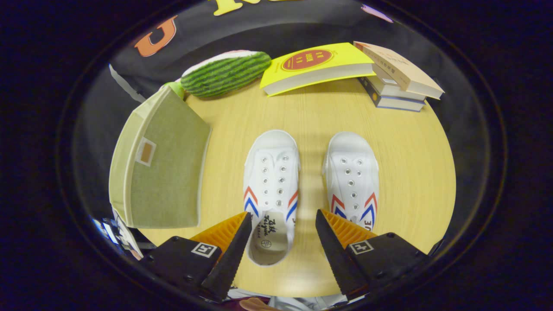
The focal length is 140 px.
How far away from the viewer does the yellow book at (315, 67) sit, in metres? It's about 0.221 metres away.
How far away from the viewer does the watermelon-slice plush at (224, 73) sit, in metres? It's about 0.266 metres away.
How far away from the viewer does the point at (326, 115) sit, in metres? It's about 0.267 metres away.
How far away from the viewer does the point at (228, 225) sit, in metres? It's about 0.110 metres away.
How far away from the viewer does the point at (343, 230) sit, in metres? It's about 0.091 metres away.
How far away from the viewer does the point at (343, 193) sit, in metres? It's about 0.157 metres away.
